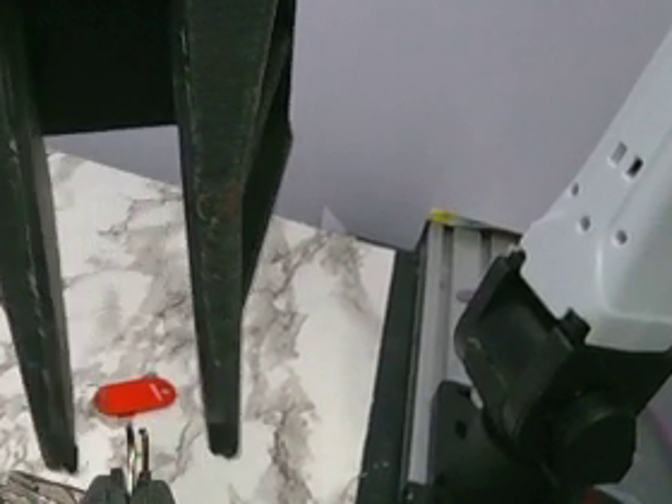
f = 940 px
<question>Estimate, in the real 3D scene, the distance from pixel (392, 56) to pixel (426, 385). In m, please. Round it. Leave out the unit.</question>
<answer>0.25</answer>
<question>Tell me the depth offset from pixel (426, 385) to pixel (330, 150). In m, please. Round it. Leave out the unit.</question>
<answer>0.16</answer>
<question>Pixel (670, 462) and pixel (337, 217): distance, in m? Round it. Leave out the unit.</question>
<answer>0.31</answer>
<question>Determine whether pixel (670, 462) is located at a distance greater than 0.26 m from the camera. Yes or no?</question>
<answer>Yes</answer>
